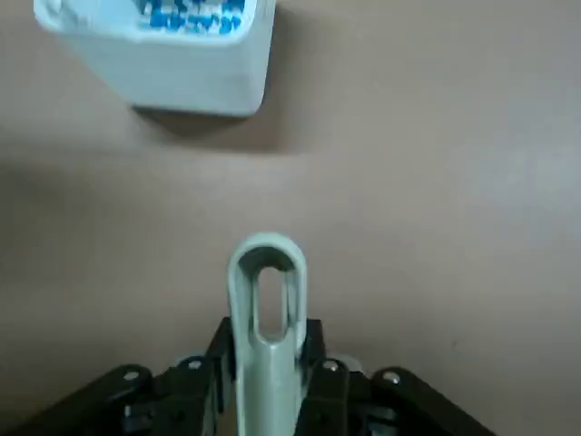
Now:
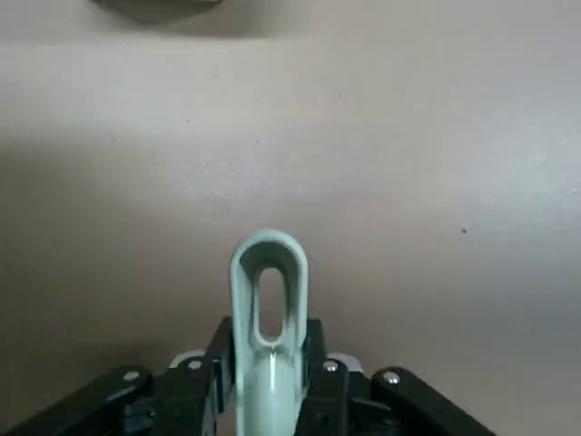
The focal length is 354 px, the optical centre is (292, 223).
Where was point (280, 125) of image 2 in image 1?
[303, 239]
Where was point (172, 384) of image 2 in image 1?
on the gripper
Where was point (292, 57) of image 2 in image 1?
[314, 173]
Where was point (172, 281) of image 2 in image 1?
hidden
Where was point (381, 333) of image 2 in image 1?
hidden
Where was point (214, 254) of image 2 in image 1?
hidden
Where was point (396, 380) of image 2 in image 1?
on the gripper
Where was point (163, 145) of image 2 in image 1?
[202, 256]
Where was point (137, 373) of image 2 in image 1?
on the gripper
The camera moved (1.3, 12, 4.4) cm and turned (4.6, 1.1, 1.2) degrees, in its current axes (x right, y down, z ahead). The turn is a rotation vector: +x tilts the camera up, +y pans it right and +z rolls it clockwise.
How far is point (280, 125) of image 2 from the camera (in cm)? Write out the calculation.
In image 1: (303, 239)
Lens distortion: small
Corrected for the turn = (303, 239) rotated by (-4.6, -1.1, -1.2) degrees = (297, 267)
Shift in y = 267 - 125 = 142 px
Pixels from centre = 267 - 223 = 44 px
Depth = (focal length * move down - pixels from centre * move ahead) / shift = (354 * 12 - 44 * 4.4) / 142 = (4248 - 193.6) / 142 = 4054.4 / 142 = 28.6 cm
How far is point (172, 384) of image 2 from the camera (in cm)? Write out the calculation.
In image 1: it moves with the camera, so can't triangulate
Depth by eye ≈ 10.0 cm
